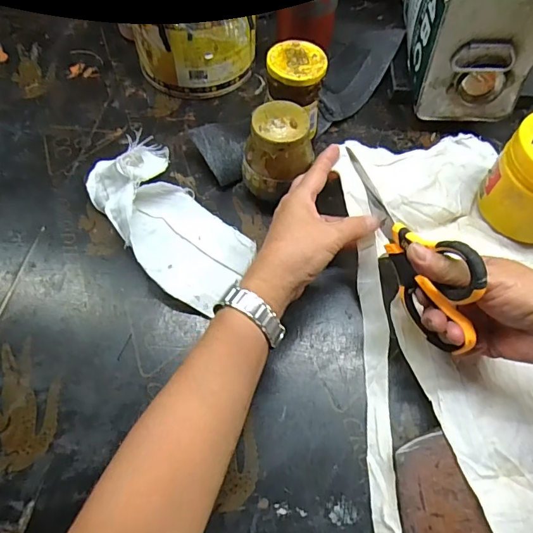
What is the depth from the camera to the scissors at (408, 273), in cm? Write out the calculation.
Opposite edges: (346, 149), (467, 353)
Physical size across the view ≈ 19.5 cm
Size in pixels = √((467 - 346)² + (353 - 149)²) = 237 px
Focal length ≈ 440 px
Distance = focal length · physical size / size in pixels = 440 · 19.5 / 237 = 36.2 cm
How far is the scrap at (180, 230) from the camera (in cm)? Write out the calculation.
Opposite edges: (98, 162), (224, 295)
Physical size across the view ≈ 18.0 cm
Size in pixels = √((224 - 98)² + (295 - 162)²) = 183 px
Distance = focal length · physical size / size in pixels = 440 · 18.0 / 183 = 43.3 cm
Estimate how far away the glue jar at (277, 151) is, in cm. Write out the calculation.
Opposite edges: (275, 100), (275, 202)
Physical size across the view ≈ 10.2 cm
Size in pixels = 202 - 100 = 102 px
Distance = focal length · physical size / size in pixels = 440 · 10.2 / 102 = 44.0 cm
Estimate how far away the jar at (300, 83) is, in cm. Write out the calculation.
Opposite edges: (326, 54), (311, 138)
Physical size across the view ≈ 9.2 cm
Size in pixels = √((326 - 311)² + (138 - 54)²) = 85 px
Distance = focal length · physical size / size in pixels = 440 · 9.2 / 85 = 47.6 cm
